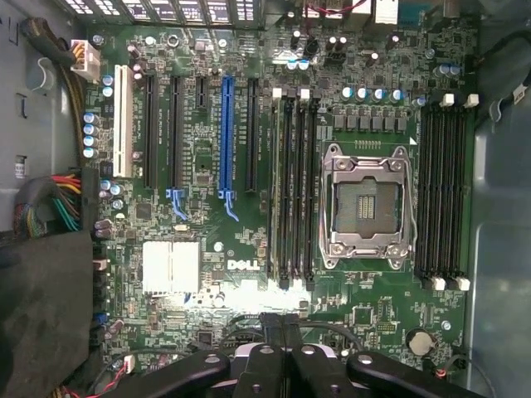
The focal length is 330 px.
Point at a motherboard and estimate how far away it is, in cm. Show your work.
Position in the image: (284, 163)
Opposite edges: (99, 193), (470, 193)
Apparent size = 470 - 99 = 371 px
Physical size ≈ 30.7 cm
Depth = focal length × physical size / apparent size = 330 × 30.7 / 371 = 27.3 cm
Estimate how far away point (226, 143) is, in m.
0.263
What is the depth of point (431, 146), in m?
0.274
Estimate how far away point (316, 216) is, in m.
0.273
